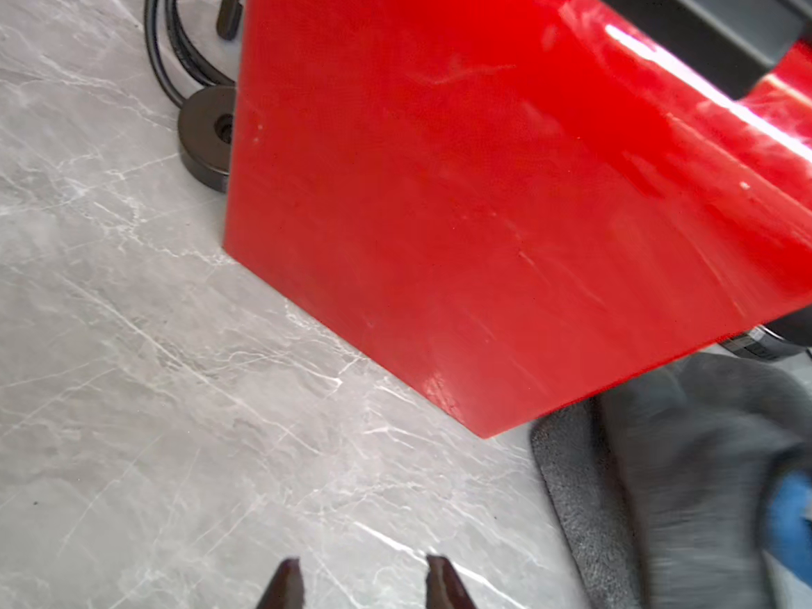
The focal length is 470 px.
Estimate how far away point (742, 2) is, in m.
0.10
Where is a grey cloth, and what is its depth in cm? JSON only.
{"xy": [662, 461], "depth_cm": 24.8}
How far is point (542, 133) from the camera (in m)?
0.12
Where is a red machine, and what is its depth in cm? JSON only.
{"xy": [509, 195], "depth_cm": 14.3}
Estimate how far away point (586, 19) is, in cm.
10.6
